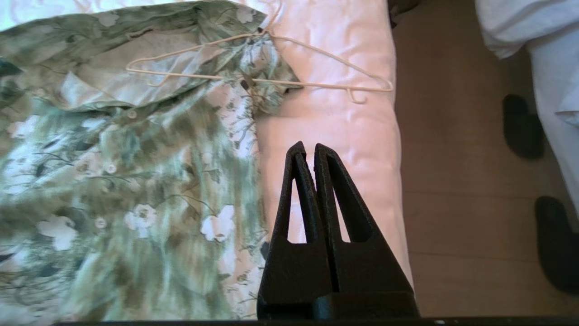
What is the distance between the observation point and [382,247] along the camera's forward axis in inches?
3.15

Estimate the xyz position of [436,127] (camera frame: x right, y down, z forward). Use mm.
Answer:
(583, -151, 1146)

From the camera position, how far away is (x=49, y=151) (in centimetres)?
41.4

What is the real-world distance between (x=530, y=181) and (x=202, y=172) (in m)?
1.149

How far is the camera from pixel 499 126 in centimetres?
112.3

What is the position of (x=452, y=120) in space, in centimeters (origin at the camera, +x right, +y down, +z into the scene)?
(65.1, -17.8, 115.3)

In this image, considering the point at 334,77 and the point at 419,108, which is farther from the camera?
the point at 419,108

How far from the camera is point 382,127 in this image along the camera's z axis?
0.424m

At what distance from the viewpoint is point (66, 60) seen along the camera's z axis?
0.478 metres

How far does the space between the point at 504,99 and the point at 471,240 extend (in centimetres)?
64.1

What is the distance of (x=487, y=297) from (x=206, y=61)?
0.994 meters

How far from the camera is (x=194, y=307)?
29.6 centimetres

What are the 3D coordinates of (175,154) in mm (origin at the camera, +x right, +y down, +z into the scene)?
(-154, -14, 389)

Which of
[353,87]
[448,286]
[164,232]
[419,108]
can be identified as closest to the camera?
[164,232]

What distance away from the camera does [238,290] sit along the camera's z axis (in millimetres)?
301

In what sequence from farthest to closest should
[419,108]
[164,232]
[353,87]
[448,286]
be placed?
[419,108]
[448,286]
[353,87]
[164,232]

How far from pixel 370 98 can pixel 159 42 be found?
373mm

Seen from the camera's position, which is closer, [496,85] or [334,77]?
[334,77]

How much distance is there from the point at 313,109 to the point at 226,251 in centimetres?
22.8

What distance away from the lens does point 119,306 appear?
28.8 cm

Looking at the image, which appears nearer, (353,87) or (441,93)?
(353,87)

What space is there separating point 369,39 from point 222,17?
0.251 meters

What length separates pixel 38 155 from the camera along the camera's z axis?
0.413m
